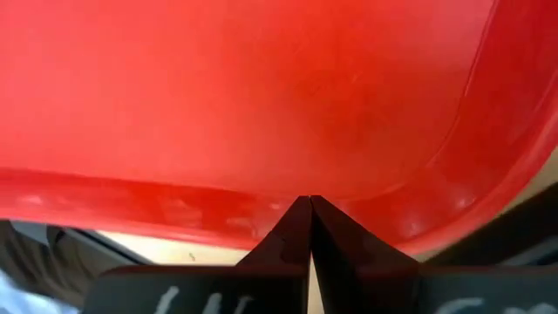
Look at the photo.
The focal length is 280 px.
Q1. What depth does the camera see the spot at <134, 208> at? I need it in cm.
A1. about 15.2 cm

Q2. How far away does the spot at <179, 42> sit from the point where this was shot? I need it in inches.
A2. about 4.6 in

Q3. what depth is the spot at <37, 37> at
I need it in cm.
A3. about 12.6 cm

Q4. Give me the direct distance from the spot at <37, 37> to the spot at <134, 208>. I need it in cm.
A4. about 9.1 cm

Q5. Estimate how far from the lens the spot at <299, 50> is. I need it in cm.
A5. about 11.1 cm

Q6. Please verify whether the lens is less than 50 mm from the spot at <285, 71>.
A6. no

